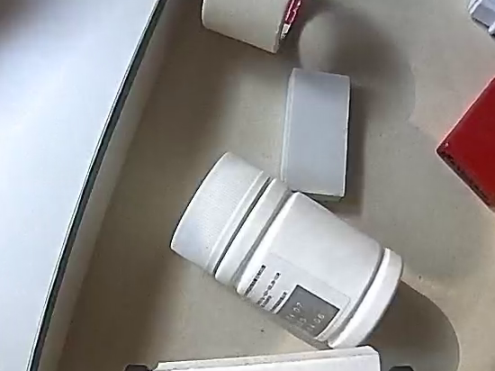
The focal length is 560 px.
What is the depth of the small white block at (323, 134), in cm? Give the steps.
Real span ≈ 2.4 cm
Opposite edges: (284, 131), (348, 137)
Apparent span = √((348 - 284)² + (137 - 131)²) = 64 px
Distance = focal length × real span / apparent span = 560 × 2.4 / 64 = 21.0 cm
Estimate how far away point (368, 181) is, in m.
0.208
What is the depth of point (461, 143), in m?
0.207
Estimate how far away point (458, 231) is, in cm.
21.1
